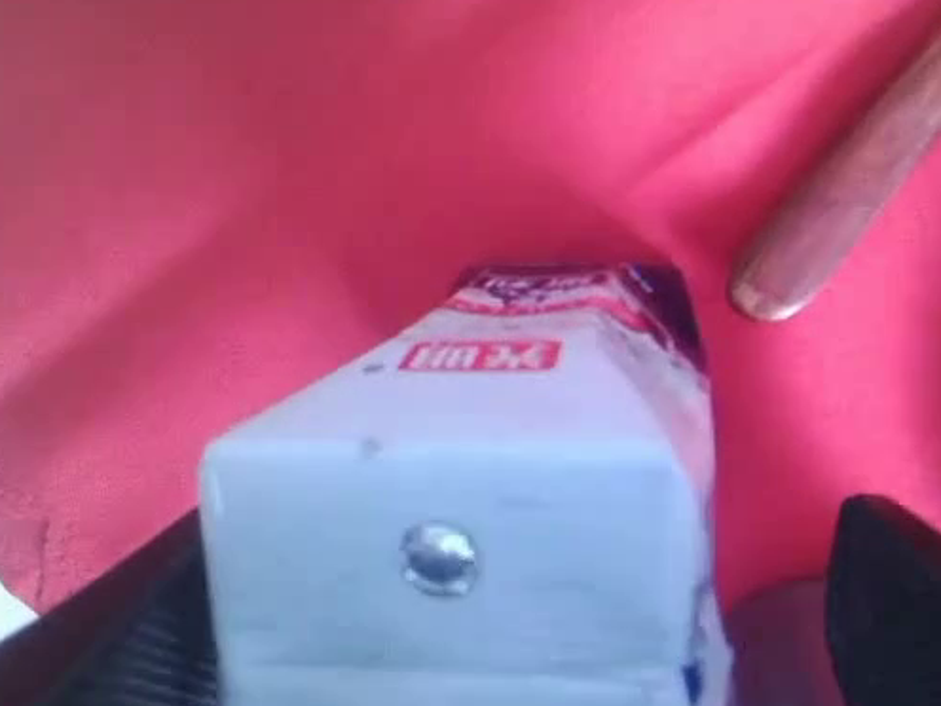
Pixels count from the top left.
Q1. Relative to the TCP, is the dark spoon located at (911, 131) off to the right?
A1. yes

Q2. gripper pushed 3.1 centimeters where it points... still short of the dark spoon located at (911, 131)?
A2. yes

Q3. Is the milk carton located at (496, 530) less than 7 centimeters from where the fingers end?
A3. yes

